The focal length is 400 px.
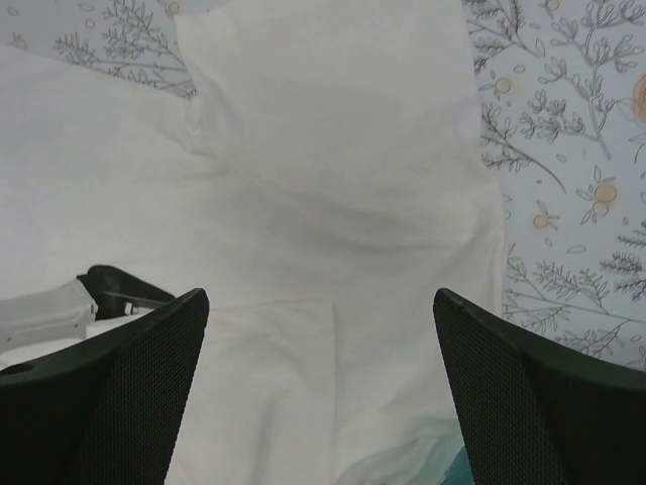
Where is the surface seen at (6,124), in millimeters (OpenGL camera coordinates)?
(-232, 89, -287)

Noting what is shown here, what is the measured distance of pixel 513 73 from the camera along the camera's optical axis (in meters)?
0.246

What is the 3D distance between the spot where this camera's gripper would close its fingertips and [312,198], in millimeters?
130

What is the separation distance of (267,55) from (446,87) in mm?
118

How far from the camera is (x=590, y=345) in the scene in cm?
25.8

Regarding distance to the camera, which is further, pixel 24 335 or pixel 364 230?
pixel 24 335

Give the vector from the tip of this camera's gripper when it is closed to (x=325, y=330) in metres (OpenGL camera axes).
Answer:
(0.003, -0.039, -0.128)

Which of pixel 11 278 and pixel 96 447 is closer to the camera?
pixel 96 447

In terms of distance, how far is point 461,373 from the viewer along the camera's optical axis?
11.8 centimetres

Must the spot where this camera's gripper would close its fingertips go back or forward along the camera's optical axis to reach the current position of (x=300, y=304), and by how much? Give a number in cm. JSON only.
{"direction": "forward", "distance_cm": 12.8}

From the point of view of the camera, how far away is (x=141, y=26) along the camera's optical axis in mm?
269

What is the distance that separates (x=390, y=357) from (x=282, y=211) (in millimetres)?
125

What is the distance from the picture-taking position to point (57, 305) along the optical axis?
11.76 inches

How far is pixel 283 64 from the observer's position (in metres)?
0.261

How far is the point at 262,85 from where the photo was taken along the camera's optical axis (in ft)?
0.866

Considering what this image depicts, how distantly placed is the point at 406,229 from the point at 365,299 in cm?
5.5

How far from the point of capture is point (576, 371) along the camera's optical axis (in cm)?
7.3

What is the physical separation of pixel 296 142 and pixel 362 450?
221mm

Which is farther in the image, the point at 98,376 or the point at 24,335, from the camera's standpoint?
the point at 24,335

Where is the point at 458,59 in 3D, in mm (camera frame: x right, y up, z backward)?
(86, 119, -249)

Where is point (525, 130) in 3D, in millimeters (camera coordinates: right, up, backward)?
(128, 73, -249)

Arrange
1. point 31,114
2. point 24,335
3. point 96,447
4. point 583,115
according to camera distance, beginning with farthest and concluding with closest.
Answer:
1. point 24,335
2. point 31,114
3. point 583,115
4. point 96,447

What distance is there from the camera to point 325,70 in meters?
0.258

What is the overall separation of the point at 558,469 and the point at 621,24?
276 millimetres

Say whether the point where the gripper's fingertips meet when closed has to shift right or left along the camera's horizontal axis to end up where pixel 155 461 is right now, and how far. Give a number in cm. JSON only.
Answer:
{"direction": "left", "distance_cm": 4.3}

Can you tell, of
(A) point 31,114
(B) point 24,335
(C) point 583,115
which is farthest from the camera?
(B) point 24,335

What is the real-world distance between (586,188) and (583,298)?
71 mm
